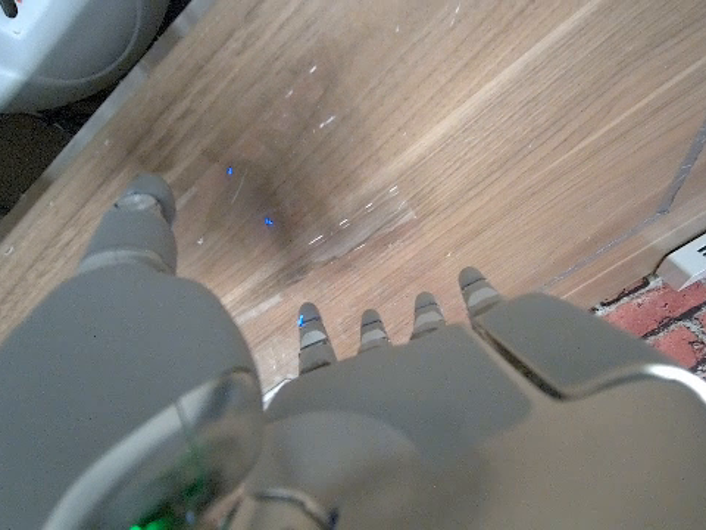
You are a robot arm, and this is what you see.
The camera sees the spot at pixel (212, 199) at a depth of 16.7 cm.
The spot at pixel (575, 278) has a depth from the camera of 50.0 cm.
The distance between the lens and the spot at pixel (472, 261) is 33.2 cm.
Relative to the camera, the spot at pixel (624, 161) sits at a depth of 30.7 cm.
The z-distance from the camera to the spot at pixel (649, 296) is 63.0 cm.
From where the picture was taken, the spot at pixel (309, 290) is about 25.9 cm away.
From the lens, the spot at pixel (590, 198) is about 33.2 cm away.
